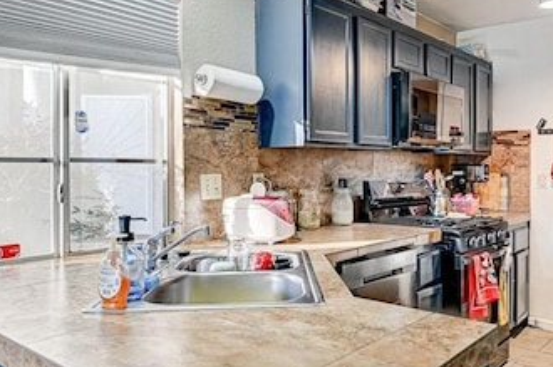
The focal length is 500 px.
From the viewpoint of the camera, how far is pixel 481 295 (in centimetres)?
288

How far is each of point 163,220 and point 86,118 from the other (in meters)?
0.53

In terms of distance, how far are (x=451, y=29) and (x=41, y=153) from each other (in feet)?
11.7

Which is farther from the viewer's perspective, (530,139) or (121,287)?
(530,139)

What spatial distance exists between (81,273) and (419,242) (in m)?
1.68

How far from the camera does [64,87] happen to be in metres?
2.07

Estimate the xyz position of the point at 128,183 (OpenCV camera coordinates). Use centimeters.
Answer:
(-62, 0, 225)

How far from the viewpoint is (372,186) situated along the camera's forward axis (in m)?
3.40

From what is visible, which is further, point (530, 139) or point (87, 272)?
point (530, 139)

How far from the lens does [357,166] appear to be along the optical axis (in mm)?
3379

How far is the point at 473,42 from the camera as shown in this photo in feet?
13.8

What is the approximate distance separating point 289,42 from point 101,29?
2.87ft

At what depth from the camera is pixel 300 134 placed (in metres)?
2.52

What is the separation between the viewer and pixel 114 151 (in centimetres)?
222

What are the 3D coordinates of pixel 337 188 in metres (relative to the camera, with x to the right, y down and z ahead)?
(0.40, 0.03, 3.14)

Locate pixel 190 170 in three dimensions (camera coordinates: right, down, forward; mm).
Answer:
(-380, -63, 2350)

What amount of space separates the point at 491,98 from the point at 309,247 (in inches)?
108

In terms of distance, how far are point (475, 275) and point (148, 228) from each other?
73.2 inches

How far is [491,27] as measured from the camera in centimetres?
412

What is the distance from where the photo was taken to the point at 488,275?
9.66 feet

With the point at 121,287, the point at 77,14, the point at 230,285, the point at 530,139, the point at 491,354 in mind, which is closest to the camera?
the point at 491,354

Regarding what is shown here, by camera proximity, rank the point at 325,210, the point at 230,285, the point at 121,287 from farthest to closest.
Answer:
the point at 325,210 → the point at 230,285 → the point at 121,287

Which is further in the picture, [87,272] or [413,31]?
[413,31]
